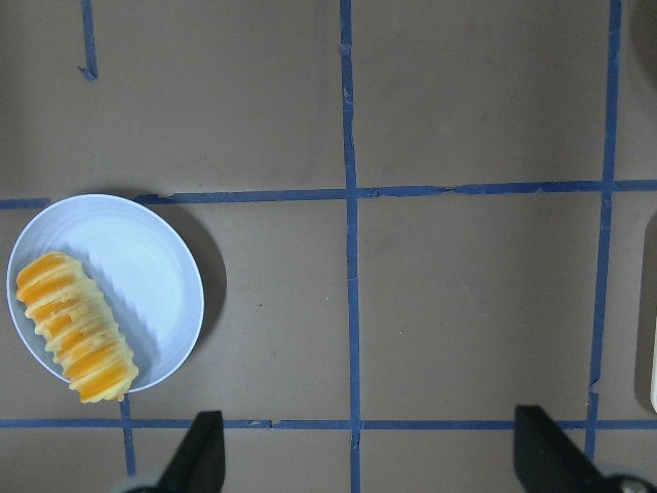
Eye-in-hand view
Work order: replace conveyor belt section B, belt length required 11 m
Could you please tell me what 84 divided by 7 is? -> 12
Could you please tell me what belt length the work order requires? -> 11 m
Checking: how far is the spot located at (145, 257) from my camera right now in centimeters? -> 48.3 cm
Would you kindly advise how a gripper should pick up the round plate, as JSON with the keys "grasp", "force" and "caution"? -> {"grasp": "pinch the rim", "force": "gentle but secure", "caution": "keep it level while lifting"}
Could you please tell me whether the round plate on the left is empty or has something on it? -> The plate has a ridged, pastry-like item resting on it.
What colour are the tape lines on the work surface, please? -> Dark blue
